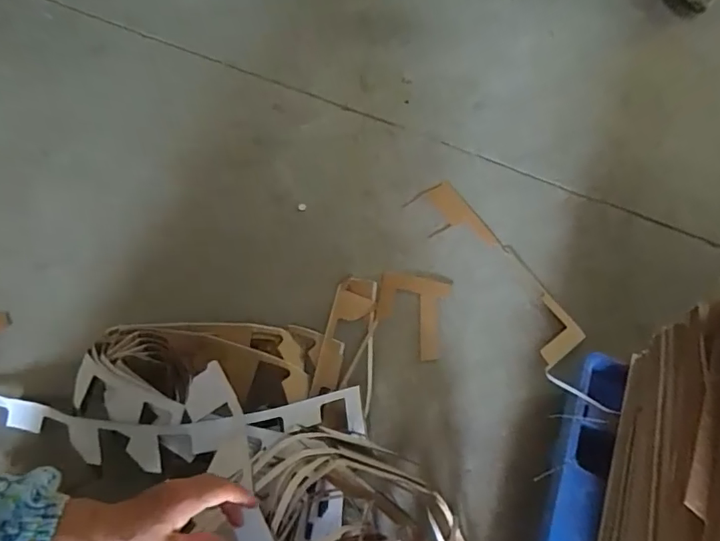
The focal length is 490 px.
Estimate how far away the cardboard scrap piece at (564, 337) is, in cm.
98.9
